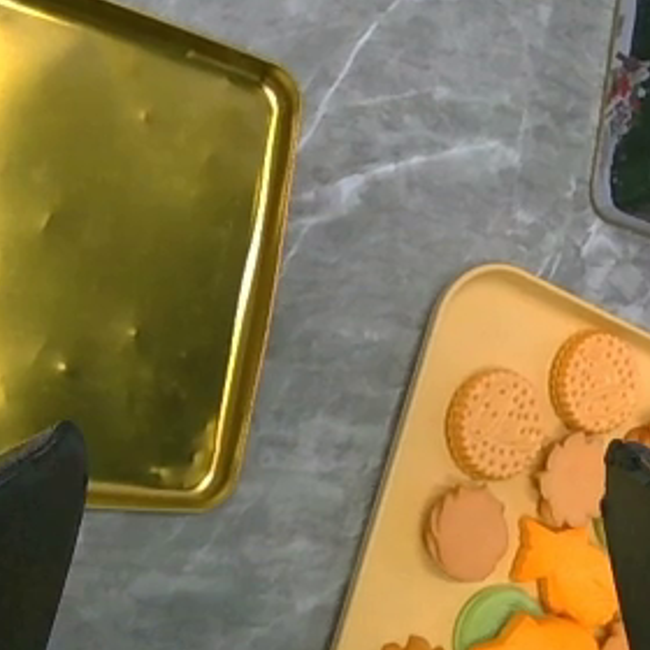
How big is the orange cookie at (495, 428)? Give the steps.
Real size ~ 4.7 cm
Endpoints: (495, 370), (495, 479)
Size in the image = 479 - 370 = 109 px
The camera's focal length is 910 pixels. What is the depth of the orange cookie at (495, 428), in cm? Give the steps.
Distance = focal length * real size / size in the image = 910 * 4.7 / 109 = 39.2 cm
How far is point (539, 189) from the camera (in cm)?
42.9
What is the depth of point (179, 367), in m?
0.342
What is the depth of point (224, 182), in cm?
35.2
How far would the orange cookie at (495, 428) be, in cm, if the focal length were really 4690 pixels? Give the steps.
Distance = focal length * real size / size in the image = 4690 * 4.7 / 109 = 202.2 cm
